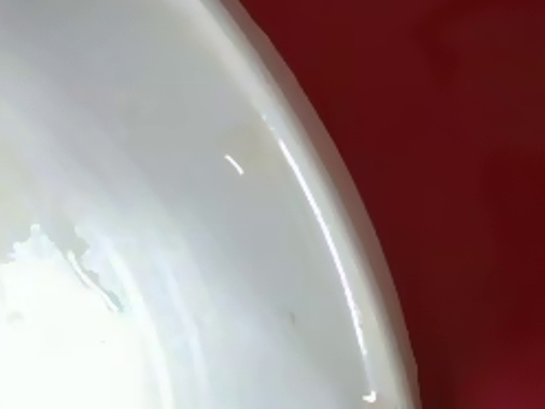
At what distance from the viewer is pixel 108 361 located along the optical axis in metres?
0.13

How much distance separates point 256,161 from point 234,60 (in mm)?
14

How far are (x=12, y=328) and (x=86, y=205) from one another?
0.094 feet

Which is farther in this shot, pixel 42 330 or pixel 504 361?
pixel 42 330

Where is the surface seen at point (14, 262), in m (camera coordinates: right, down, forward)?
(-0.042, 0.010, 0.130)

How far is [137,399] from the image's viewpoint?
125 mm

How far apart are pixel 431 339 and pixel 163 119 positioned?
50 millimetres

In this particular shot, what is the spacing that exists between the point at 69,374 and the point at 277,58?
0.07 metres

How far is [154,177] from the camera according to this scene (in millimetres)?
113

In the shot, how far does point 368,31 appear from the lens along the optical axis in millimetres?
91

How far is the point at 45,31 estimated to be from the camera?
4.53 inches

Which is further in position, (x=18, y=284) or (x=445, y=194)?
(x=18, y=284)

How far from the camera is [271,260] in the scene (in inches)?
4.19

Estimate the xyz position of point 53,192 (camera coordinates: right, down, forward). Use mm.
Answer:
(-34, -2, 123)

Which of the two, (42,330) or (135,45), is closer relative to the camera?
(135,45)

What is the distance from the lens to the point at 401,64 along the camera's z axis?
3.53 inches

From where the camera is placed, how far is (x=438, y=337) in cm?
9.9

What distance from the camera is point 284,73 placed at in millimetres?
99

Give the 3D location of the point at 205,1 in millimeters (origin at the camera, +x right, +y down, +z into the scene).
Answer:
(-9, -28, 101)

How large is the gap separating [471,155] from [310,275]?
0.03 m
